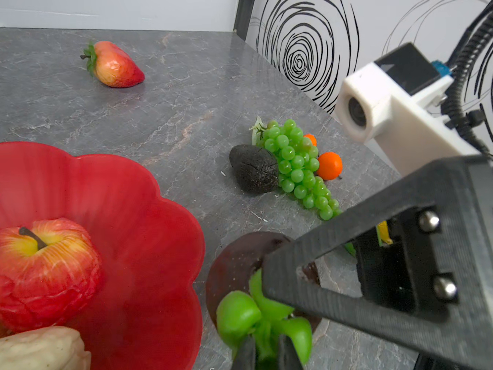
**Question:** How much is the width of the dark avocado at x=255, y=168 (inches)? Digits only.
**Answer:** 2.4

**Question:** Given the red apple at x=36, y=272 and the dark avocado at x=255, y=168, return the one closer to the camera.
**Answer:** red apple

